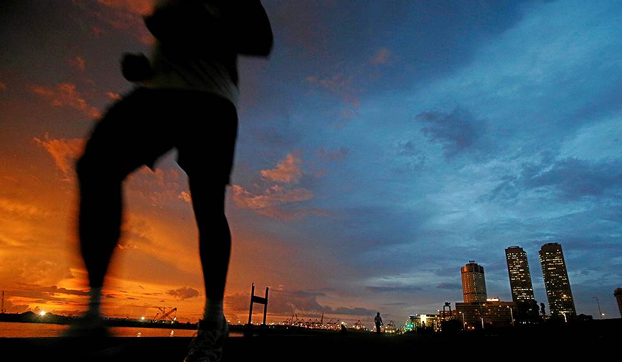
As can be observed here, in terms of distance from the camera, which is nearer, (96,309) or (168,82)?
(96,309)

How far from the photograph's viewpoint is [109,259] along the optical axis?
51.0 inches

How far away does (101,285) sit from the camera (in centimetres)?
124

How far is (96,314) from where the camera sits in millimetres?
1141

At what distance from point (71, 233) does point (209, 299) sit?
64cm

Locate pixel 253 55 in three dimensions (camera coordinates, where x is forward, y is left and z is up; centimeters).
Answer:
(184, 31, 68)

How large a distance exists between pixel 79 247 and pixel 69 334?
0.30m

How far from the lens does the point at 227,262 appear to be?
1734 mm

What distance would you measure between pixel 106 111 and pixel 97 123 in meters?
0.07

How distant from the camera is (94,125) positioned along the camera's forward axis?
4.66 ft

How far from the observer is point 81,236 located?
1.28 metres

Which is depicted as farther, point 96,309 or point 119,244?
point 119,244

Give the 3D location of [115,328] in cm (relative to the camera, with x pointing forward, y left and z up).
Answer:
(127, 73, -55)

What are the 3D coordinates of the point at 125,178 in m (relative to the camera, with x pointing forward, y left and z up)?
(1.50, 0.82, 0.01)

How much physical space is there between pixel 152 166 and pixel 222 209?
398 millimetres

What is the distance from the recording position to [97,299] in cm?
119

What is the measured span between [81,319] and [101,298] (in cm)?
10

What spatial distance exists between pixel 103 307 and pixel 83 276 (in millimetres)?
156

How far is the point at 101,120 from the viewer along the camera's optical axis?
1431 millimetres

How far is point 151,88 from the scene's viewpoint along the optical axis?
150cm
